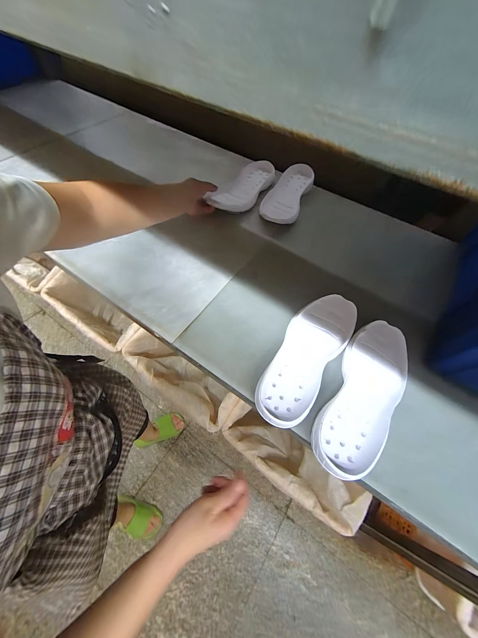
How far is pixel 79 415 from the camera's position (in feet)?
1.158

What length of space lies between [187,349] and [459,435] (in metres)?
0.469

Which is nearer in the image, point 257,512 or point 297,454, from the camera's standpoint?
point 297,454

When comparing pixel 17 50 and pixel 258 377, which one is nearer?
pixel 258 377

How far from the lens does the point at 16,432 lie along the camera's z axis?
179mm

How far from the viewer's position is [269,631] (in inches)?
34.20

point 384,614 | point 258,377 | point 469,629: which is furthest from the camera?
point 384,614

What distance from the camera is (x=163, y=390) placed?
78.6 cm

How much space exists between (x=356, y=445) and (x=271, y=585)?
3.713 ft

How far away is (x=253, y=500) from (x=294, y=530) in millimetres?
217

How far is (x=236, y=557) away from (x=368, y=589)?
23.54 inches

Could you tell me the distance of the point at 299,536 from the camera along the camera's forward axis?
1001mm

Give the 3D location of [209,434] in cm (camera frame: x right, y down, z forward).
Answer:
(-15.6, 61.4, 116.8)

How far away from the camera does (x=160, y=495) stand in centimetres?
103.1

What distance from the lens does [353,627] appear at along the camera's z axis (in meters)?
0.895

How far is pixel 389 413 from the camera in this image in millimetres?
346

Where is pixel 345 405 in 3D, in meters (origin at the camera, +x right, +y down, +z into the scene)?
(0.170, 0.139, 0.352)

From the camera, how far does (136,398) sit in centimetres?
71.6

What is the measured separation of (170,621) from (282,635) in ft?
1.458

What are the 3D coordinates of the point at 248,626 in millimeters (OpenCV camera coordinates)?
(38, 1215, 868)

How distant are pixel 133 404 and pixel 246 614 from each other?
3.303 feet

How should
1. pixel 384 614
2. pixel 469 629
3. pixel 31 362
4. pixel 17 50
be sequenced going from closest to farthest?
pixel 31 362 → pixel 469 629 → pixel 17 50 → pixel 384 614

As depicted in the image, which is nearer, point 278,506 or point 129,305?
point 129,305
